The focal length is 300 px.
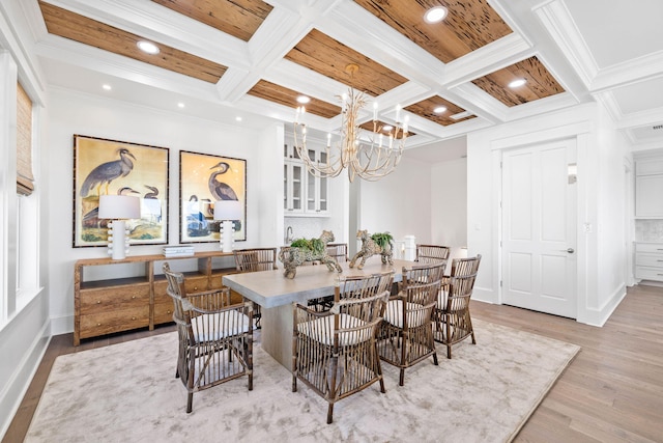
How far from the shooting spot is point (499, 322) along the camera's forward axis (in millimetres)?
3852

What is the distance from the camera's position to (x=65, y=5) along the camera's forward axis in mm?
2107

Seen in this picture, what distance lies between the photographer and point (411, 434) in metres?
1.82

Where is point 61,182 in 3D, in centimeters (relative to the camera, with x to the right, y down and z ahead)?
(-298, -44, 336)

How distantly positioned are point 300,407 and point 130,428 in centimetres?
105

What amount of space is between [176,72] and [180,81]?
0.37 feet

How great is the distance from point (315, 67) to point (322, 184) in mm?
2413

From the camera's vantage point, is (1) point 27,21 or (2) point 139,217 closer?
(1) point 27,21

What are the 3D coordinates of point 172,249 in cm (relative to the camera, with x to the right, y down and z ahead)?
(-196, 35, 375)

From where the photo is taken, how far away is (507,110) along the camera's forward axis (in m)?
4.39

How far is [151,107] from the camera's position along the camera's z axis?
12.6 feet

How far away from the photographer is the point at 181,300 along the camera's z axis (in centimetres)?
202

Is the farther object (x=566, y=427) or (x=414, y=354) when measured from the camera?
(x=414, y=354)

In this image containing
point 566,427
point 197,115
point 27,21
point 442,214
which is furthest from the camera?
point 442,214

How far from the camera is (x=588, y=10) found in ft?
7.87

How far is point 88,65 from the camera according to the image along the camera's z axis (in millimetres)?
2863

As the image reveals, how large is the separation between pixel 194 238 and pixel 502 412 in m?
3.85

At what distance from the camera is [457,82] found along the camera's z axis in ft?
10.4

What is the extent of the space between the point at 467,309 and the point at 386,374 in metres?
1.13

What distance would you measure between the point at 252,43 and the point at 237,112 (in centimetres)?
133

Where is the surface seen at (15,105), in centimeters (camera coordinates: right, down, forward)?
(-226, -83, 217)

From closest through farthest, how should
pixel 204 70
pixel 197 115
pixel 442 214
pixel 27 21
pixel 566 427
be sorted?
pixel 566 427 → pixel 27 21 → pixel 204 70 → pixel 197 115 → pixel 442 214

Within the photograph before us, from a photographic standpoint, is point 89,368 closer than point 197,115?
Yes
